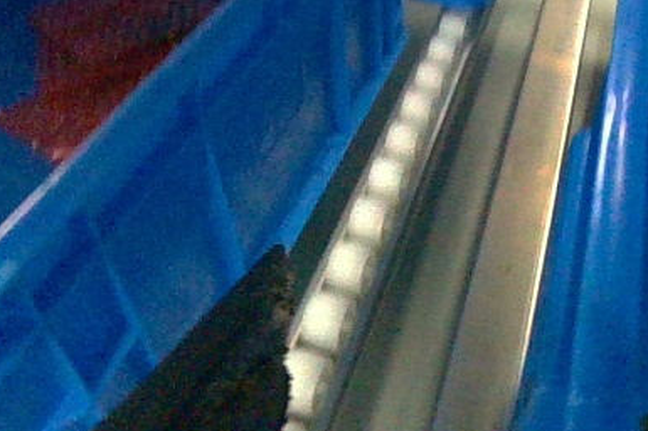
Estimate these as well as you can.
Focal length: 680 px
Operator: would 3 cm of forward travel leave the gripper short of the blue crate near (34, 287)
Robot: Yes.
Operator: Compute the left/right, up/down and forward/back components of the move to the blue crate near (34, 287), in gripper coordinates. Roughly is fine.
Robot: Left: 0.12 m, then down: 0.07 m, then forward: 0.07 m.
